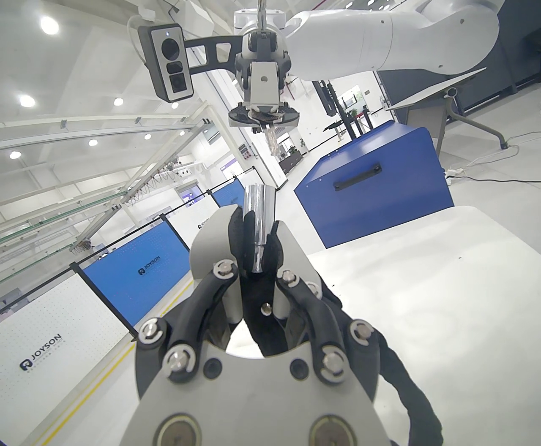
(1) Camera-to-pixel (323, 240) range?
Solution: 75 centimeters
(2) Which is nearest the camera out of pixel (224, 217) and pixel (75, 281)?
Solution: pixel (224, 217)
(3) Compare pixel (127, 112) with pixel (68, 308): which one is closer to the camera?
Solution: pixel (68, 308)
